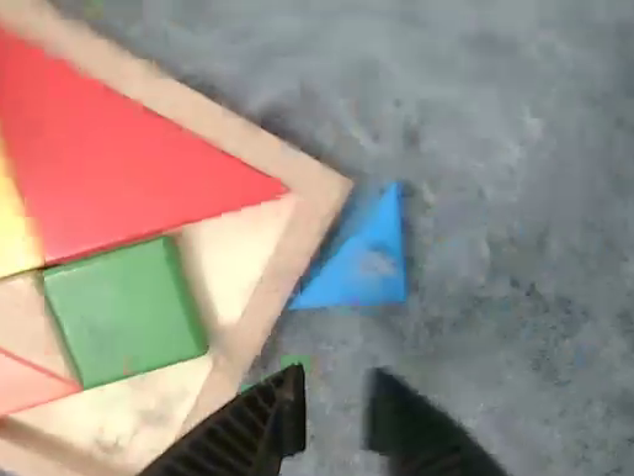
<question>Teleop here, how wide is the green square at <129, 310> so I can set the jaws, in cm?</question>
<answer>3.6 centimetres.</answer>
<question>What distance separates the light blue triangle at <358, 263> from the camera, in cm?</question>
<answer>16.1 centimetres.</answer>
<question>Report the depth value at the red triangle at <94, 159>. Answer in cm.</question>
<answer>14.7 centimetres.</answer>
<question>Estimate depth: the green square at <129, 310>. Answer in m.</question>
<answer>0.154 metres.</answer>
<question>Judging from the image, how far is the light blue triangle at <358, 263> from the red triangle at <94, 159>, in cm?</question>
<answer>7.6 centimetres.</answer>
